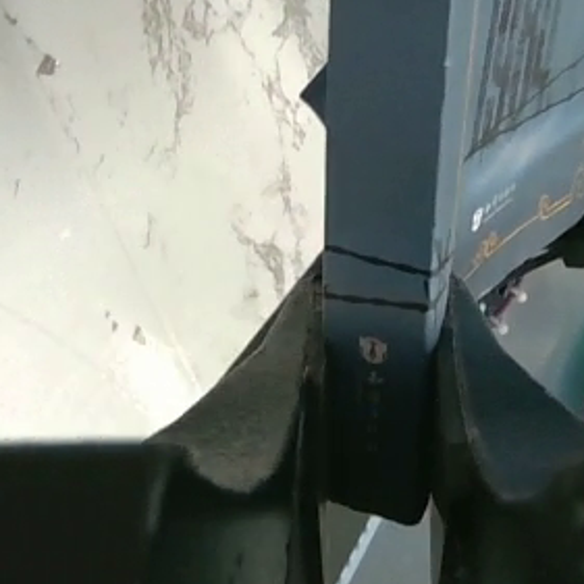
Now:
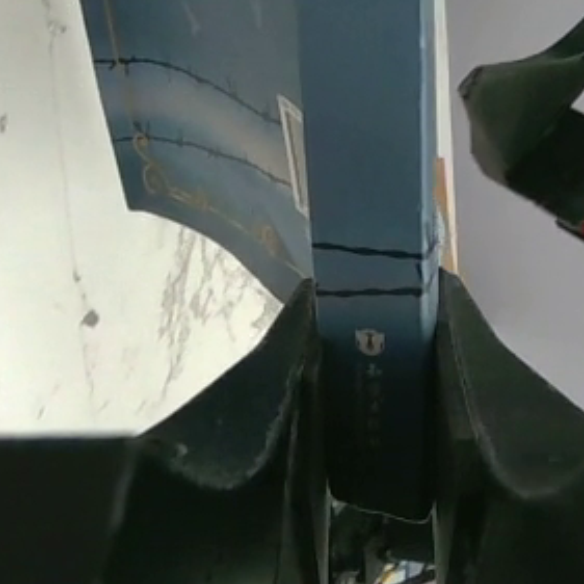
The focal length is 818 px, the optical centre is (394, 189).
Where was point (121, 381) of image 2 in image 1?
[114, 130]
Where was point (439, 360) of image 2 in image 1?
on the gripper
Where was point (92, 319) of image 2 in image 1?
[50, 65]
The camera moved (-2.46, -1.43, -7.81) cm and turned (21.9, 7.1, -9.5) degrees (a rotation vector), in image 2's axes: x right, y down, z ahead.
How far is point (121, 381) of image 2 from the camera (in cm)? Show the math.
Same point in image 1: (114, 130)
Lens distortion: small
Corrected for the turn = (114, 130) rotated by (-21.9, -7.1, 9.5) degrees = (-31, 395)
Parallax in x = -31 - 121 = -152 px
Pixels from centre = -31 - 394 = -425 px
Depth = (focal length * move right - pixels from centre * move ahead) / parallax = (818 * (-2.46) - (-425) * (-7.81)) / (-152) = (-2012.28 - 3319.25) / (-152) = -5331.53 / (-152) = 35.1 cm
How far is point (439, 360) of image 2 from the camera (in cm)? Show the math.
Same point in image 1: it moves with the camera, so can't triangulate
Depth by eye ~ 10.6 cm
